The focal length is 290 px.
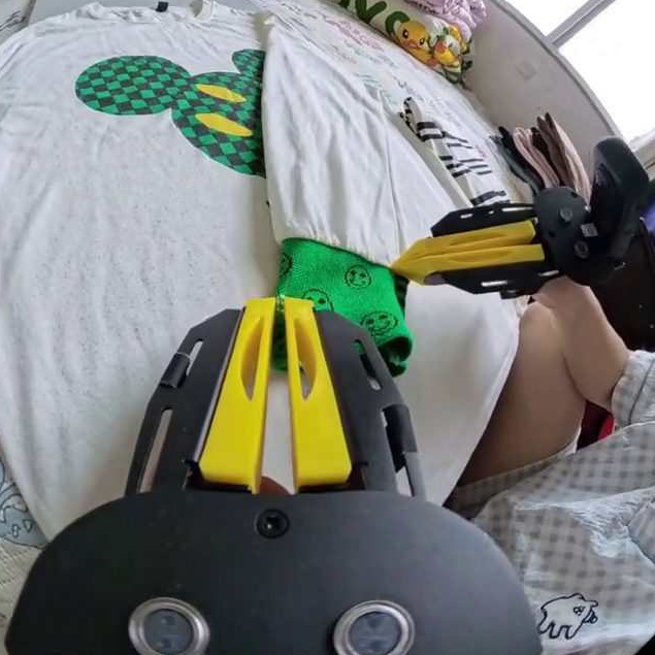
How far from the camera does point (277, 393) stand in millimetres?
183

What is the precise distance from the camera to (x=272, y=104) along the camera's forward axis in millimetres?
250

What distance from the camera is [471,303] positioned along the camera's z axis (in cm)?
34.3

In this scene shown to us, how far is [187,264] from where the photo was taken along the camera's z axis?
0.170 meters

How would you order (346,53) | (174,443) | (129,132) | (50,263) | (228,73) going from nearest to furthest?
(174,443), (50,263), (129,132), (228,73), (346,53)

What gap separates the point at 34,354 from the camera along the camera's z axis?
10.6 centimetres

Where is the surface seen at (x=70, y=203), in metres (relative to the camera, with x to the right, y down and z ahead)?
(-0.172, -0.081, 0.132)

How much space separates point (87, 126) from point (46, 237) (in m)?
0.116

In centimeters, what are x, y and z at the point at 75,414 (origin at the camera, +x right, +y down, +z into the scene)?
(-13.2, 5.2, 11.3)

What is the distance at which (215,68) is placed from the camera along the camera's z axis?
23.7cm

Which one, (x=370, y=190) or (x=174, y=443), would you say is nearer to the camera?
(x=174, y=443)

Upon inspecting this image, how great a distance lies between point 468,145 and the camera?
0.574m

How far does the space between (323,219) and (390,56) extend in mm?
898

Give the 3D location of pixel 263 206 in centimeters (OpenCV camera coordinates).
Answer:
(-5.0, -9.7, 21.5)

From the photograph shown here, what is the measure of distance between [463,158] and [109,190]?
1.919 feet

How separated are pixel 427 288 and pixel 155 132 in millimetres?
301

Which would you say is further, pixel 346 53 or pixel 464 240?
pixel 346 53

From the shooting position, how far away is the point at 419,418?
239 millimetres

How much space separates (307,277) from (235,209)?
7.8 centimetres

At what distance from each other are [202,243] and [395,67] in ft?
2.828

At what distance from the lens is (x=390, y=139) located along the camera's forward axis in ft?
1.193

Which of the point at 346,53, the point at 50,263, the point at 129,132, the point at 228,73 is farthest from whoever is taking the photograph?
the point at 346,53

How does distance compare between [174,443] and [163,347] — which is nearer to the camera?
[174,443]
